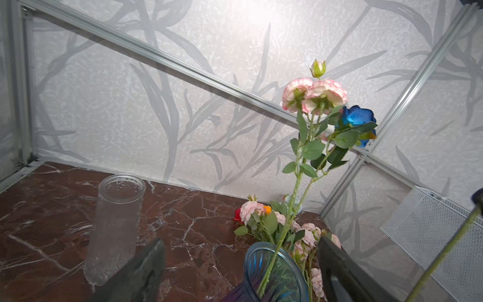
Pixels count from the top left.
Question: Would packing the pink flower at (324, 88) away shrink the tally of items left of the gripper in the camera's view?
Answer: no

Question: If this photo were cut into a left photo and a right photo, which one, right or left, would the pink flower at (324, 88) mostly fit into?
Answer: right

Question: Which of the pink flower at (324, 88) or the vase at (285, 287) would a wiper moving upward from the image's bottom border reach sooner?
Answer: the vase

